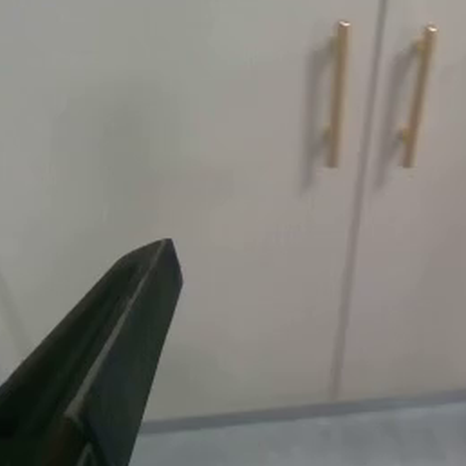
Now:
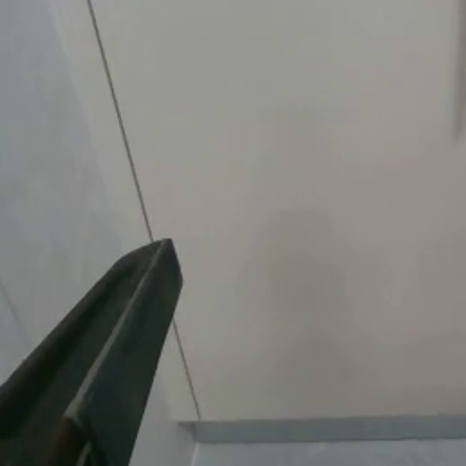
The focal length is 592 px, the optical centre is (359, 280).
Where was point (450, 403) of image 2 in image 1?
[300, 397]
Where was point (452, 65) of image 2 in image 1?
[300, 130]
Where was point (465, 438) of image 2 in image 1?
[314, 418]
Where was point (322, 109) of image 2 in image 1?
[173, 164]
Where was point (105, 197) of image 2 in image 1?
out of view
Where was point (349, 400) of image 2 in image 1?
[206, 401]
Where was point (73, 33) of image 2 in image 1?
out of view
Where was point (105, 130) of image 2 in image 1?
out of view
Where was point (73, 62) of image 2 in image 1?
out of view
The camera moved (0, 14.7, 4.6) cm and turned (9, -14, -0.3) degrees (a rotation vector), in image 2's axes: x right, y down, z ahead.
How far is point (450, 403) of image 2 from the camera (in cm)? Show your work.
Same point in image 1: (300, 397)
Lens distortion: small
Corrected for the turn = (300, 397) rotated by (-9, 14, 0.3) degrees = (445, 499)
Disparity in y = 499 - 403 = 96 px
Pixels from centre = 499 - 280 = 219 px
Depth = (focal length × move down - pixels from centre × move ahead) / disparity = (592 × 14.7 - 219 × 4.6) / 96 = (8702.4 - 1007.4) / 96 = 7695 / 96 = 80.2 cm
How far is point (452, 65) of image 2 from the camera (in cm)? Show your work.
Same point in image 1: (300, 130)
Lens distortion: small
Corrected for the turn = (300, 130) rotated by (-9, 14, 0.3) degrees = (446, 226)
Disparity in y = 226 - 65 = 161 px
Pixels from centre = 226 - 280 = -54 px
Depth = (focal length × move down - pixels from centre × move ahead) / disparity = (592 × 14.7 - (-54) × 4.6) / 161 = (8702.4 - (-248.4)) / 161 = 8950.8 / 161 = 55.6 cm
